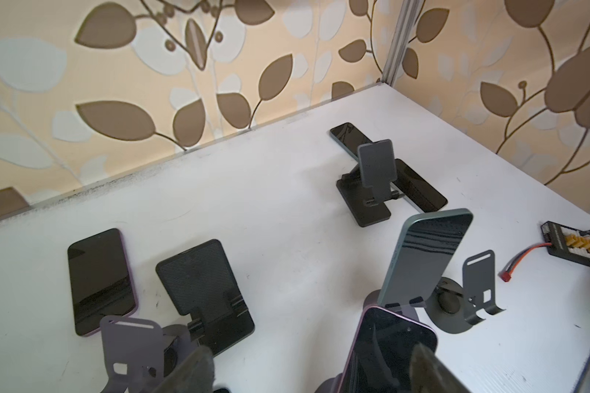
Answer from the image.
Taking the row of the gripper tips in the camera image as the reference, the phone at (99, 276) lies above it.
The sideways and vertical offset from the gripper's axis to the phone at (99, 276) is 31 centimeters left and 14 centimeters down.
